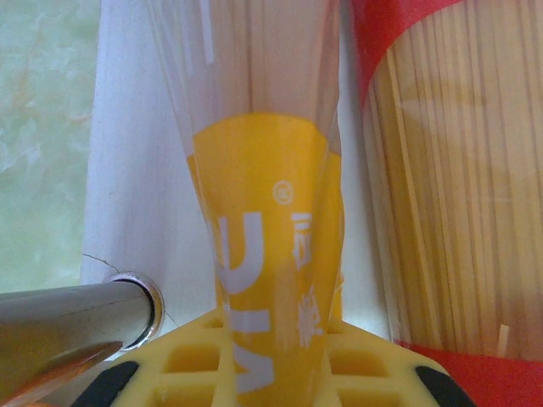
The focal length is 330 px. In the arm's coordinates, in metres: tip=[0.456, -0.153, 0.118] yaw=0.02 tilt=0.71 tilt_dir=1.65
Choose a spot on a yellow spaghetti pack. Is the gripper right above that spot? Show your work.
Yellow spaghetti pack: at (263, 212)
Going straight down, the gripper lands at: (275, 307)
Gap right in the image: about 0.001 m
Gap up in the image: about 0.020 m
Image right, in the arm's axes = (cos(yaw), sin(yaw)) = (cos(0.02), sin(0.02)) = (1.000, 0.020)
Image up, in the arm's axes = (-sin(yaw), cos(yaw)) = (-0.020, 1.000)
Move = gap right * image right + gap up * image up = 0.001 * (1.000, 0.020) + 0.020 * (-0.020, 1.000) = (0.001, 0.020) m
Goal = tip + move = (0.456, -0.153) + (0.001, 0.020) = (0.457, -0.133) m
Length of the move = sqrt(0.001^2 + 0.020^2) = 0.02002 m
Lined up (within 0.02 m)? 0.02002 >= 0.02, so no
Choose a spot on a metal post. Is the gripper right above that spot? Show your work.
Metal post: at (76, 314)
Going straight down, the gripper lands at: (275, 307)
Gap right in the image: about -0.054 m
Gap up in the image: about -0.002 m
Image right, in the arm's axes = (cos(yaw), sin(yaw)) = (cos(0.02), sin(0.02)) = (1.000, 0.020)
Image up, in the arm's axes = (-sin(yaw), cos(yaw)) = (-0.020, 1.000)
Move = gap right * image right + gap up * image up = -0.054 * (1.000, 0.020) + (-0.002) * (-0.020, 1.000) = (-0.054, -0.003) m
Goal = tip + move = (0.456, -0.153) + (-0.054, -0.003) = (0.402, -0.156) m
Length of the move = sqrt((-0.054)^2 + (-0.003)^2) = 0.054 m
Lined up (within 0.02 m)? 0.054 >= 0.02, so no
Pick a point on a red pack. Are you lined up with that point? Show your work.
Red pack: at (450, 170)
Going straight down, the gripper lands at: (275, 307)
Gap right in the image: about 0.054 m
Gap up in the image: about 0.041 m
Image right, in the arm's axes = (cos(yaw), sin(yaw)) = (cos(0.02), sin(0.02)) = (1.000, 0.020)
Image up, in the arm's axes = (-sin(yaw), cos(yaw)) = (-0.020, 1.000)
Move = gap right * image right + gap up * image up = 0.054 * (1.000, 0.020) + 0.041 * (-0.020, 1.000) = (0.053, 0.042) m
Goal = tip + move = (0.456, -0.153) + (0.053, 0.042) = (0.509, -0.111) m
Length of the move = sqrt(0.053^2 + 0.042^2) = 0.068 m
Lined up (within 0.02 m)? 0.068 >= 0.02, so no
